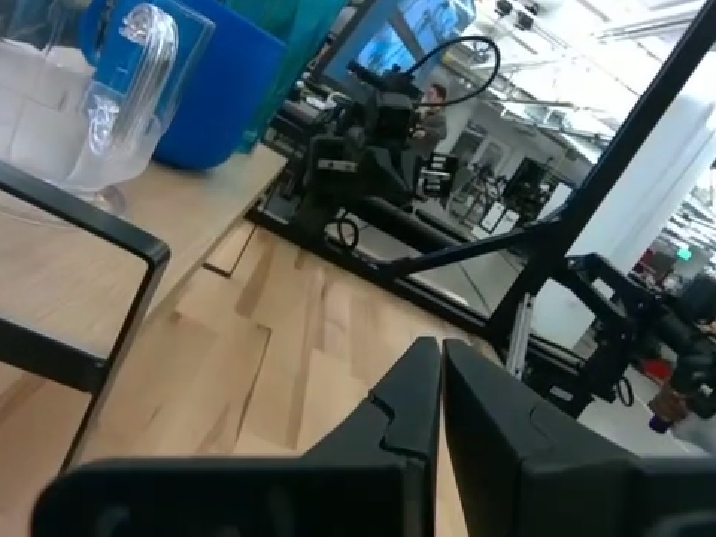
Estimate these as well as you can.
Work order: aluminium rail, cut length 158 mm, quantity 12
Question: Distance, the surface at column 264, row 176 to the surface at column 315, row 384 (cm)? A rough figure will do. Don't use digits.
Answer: Nineteen centimetres

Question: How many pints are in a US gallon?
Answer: 8 pints

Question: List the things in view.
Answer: A black gripper, a wooden tabletop, a wooden shelf, clear and blue plastic containers, a black metal frame, robotic equipment, a white pillar, a screen and a person.

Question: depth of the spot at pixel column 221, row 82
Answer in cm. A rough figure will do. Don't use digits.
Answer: Twenty-nine centimetres

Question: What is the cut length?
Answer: 158 mm

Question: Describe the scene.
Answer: A black gripper points out over a light wooden surface, with clear and blue plastic containers on a wooden shelf at the upper left. Black metal framing and robotic equipment stand along the far edge of the table. Behind them is a bright indoor workspace with a white pillar, a screen and a person in the background.

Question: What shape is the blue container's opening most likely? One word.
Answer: Round

